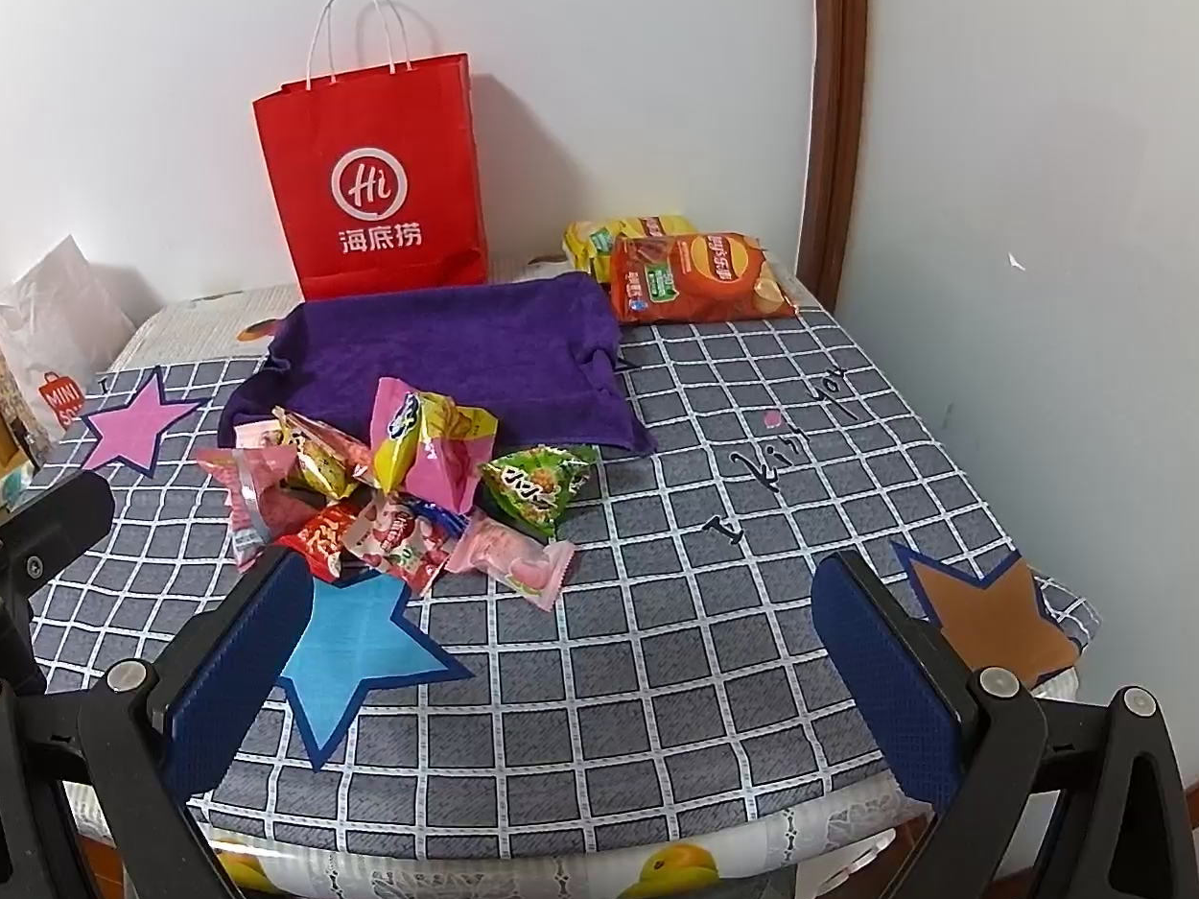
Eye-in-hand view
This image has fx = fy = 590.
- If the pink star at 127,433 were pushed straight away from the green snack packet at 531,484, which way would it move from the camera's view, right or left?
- left
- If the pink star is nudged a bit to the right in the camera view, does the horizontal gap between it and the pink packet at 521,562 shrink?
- yes
